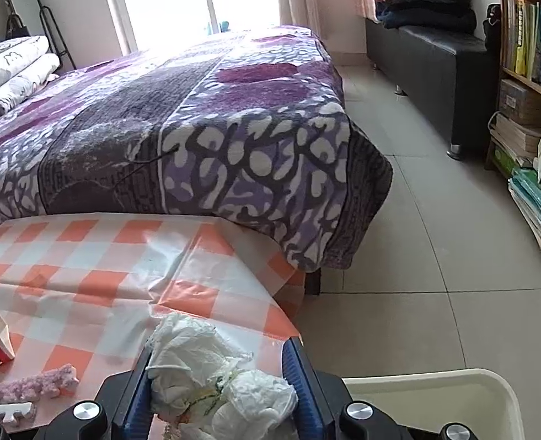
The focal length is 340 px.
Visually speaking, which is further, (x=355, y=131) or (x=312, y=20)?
(x=312, y=20)

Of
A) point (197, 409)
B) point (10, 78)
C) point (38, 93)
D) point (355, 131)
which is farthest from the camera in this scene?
point (38, 93)

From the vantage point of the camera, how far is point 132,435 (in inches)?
2.54

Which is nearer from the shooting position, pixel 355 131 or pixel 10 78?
pixel 355 131

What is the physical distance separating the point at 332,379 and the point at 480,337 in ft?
2.016

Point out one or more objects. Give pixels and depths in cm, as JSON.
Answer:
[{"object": "fuzzy purple strip", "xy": [33, 385], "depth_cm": 24.4}, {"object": "cream plastic bin", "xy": [495, 399], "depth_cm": 22.5}, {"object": "crumpled white tissue wad", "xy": [219, 399], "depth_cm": 8.6}]

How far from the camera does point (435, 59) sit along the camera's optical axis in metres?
0.978

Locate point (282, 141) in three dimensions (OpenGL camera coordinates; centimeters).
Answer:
(1.7, 10.8, -46.3)

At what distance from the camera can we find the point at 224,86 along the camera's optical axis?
63.1 cm

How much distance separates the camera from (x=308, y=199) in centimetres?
44.8

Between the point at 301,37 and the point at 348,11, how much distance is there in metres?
1.180

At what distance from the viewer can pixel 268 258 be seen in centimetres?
51.0

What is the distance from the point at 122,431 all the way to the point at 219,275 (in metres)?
0.316

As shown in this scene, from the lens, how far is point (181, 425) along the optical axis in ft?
0.268

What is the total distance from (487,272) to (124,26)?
2720 millimetres

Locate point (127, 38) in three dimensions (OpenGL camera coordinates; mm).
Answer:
(-1050, 1465, -2235)

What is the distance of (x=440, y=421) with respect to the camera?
26.1cm

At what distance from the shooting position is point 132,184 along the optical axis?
0.499 meters
